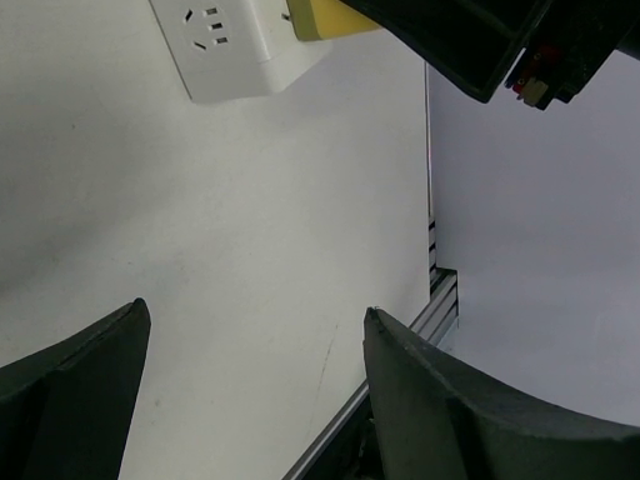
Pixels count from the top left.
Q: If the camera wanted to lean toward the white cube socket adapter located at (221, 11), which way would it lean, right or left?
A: left
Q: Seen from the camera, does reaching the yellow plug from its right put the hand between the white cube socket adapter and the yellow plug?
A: no
